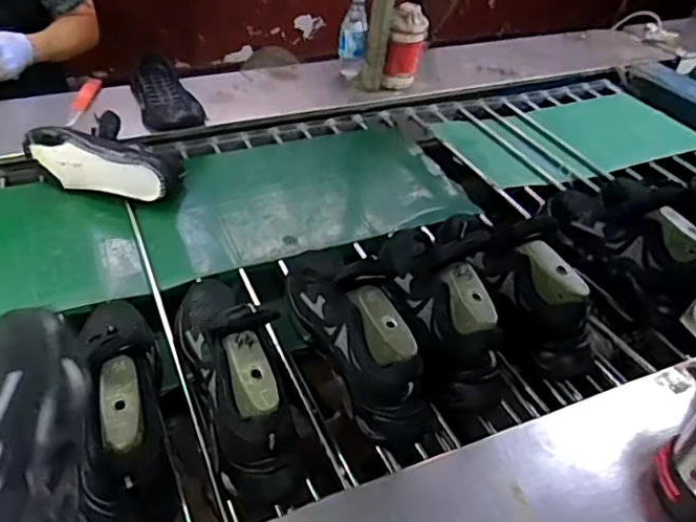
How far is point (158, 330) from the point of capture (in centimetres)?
87.2

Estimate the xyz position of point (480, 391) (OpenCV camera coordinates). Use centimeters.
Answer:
(17.1, 16.9, 84.5)

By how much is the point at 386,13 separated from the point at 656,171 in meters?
0.726

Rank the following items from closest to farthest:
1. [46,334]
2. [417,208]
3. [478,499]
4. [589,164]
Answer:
[46,334] < [478,499] < [417,208] < [589,164]

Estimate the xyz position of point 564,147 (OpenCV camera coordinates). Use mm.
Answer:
(513, -278, 1513)

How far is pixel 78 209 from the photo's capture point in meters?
1.068

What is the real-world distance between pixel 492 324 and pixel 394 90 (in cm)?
84.8

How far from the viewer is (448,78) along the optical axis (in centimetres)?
163.5

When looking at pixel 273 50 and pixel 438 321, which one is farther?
pixel 273 50

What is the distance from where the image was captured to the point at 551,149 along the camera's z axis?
149.2 cm

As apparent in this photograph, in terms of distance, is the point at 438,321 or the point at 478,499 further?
the point at 438,321

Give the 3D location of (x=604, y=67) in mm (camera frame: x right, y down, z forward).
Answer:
(745, -574, 1847)

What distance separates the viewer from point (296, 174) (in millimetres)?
1206

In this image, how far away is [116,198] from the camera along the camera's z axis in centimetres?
109.6

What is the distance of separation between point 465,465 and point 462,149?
31.58 inches

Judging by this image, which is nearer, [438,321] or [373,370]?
[373,370]

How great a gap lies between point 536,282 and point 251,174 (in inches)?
22.80

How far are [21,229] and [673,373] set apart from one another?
1.035 metres

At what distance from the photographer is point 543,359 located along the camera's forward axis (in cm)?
90.0

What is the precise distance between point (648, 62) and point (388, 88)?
914 millimetres

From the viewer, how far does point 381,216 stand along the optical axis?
123.5 cm

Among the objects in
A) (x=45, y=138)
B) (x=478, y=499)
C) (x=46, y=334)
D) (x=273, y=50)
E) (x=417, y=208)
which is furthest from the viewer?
(x=273, y=50)

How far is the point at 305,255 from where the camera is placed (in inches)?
36.57
